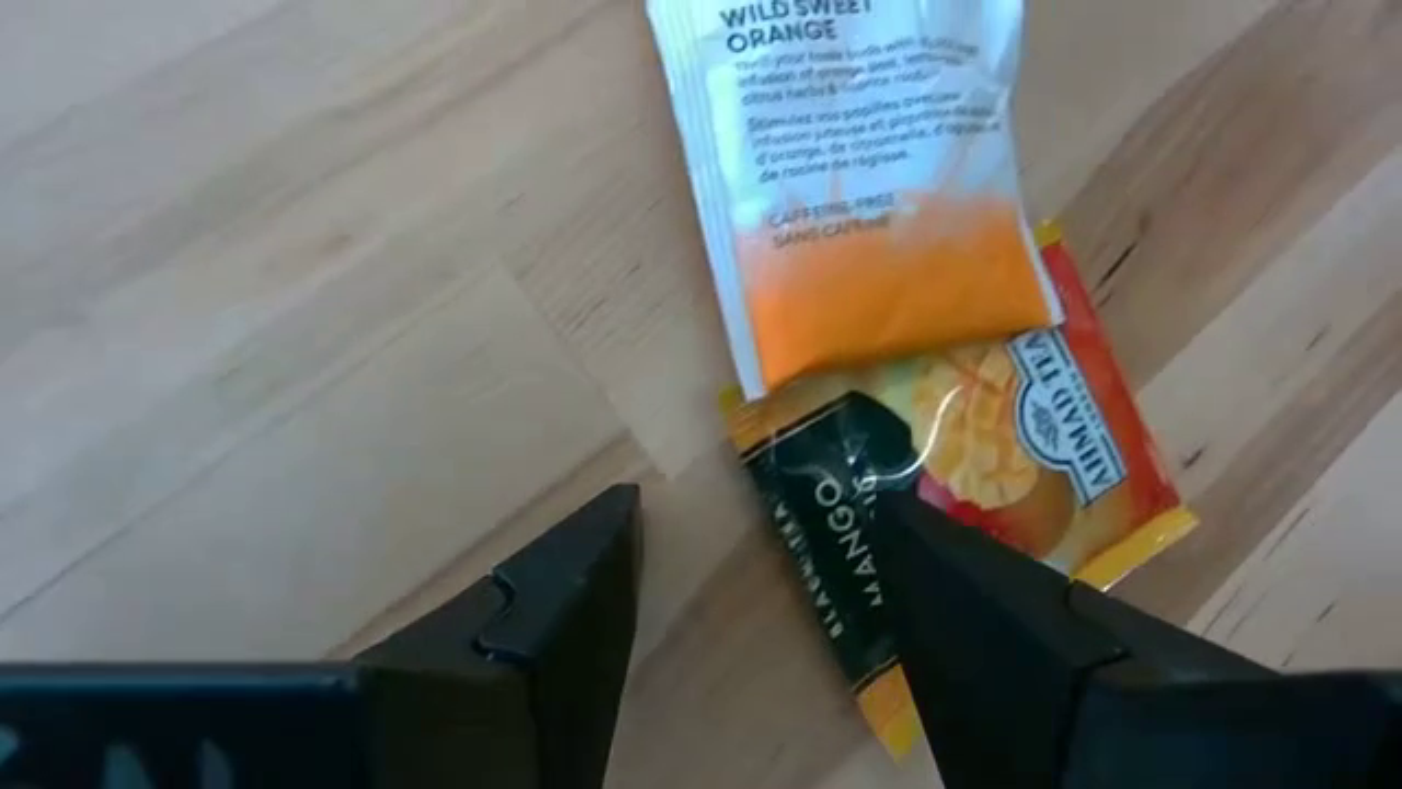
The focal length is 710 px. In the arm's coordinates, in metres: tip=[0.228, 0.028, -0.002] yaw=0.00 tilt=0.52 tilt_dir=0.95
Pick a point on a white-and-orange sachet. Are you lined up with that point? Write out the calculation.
White-and-orange sachet: at (866, 185)
Going straight down, the gripper lands at: (770, 524)
Offset right in the picture ≈ 0.011 m
Offset up in the picture ≈ 0.051 m
Picture right, in the arm's axes = (cos(yaw), sin(yaw)) = (cos(0.00), sin(0.00)) = (1.000, 0.000)
Picture up, in the arm's axes = (-sin(yaw), cos(yaw)) = (0.000, 1.000)
Move = offset right * picture right + offset up * picture up = 0.011 * (1.000, 0.000) + 0.051 * (0.000, 1.000) = (0.011, 0.051) m
Goal = tip + move = (0.228, 0.028) + (0.011, 0.051) = (0.239, 0.079) m
Length of the move = sqrt(0.011^2 + 0.051^2) = 0.052 m
Lined up (within 0.02 m)? 0.052 >= 0.02, so no
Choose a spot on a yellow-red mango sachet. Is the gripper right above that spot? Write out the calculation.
Yellow-red mango sachet: at (986, 470)
Going straight down, the gripper lands at: (770, 524)
Offset right in the picture ≈ 0.035 m
Offset up in the picture ≈ 0.008 m
Picture right, in the arm's axes = (cos(yaw), sin(yaw)) = (cos(0.00), sin(0.00)) = (1.000, 0.000)
Picture up, in the arm's axes = (-sin(yaw), cos(yaw)) = (0.000, 1.000)
Move = offset right * picture right + offset up * picture up = 0.035 * (1.000, 0.000) + 0.008 * (0.000, 1.000) = (0.035, 0.008) m
Goal = tip + move = (0.228, 0.028) + (0.035, 0.008) = (0.263, 0.036) m
Length of the move = sqrt(0.035^2 + 0.008^2) = 0.036 m
Lined up (within 0.02 m)? 0.036 >= 0.02, so no
